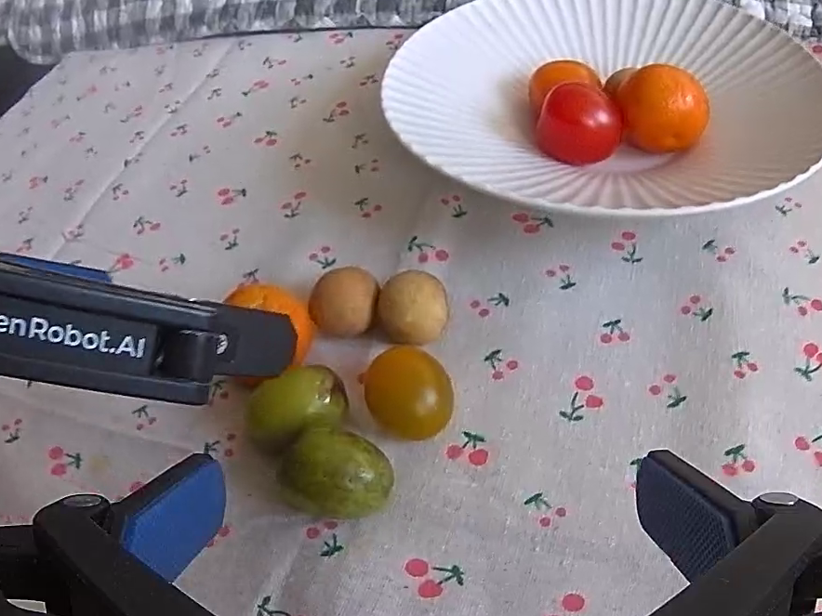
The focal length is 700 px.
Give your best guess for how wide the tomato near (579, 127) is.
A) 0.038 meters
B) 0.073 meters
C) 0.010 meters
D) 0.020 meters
A
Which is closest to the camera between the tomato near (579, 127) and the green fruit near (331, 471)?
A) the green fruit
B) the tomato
A
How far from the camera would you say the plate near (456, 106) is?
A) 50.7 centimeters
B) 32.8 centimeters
B
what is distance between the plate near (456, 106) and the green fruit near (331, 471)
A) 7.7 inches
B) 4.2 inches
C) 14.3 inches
A
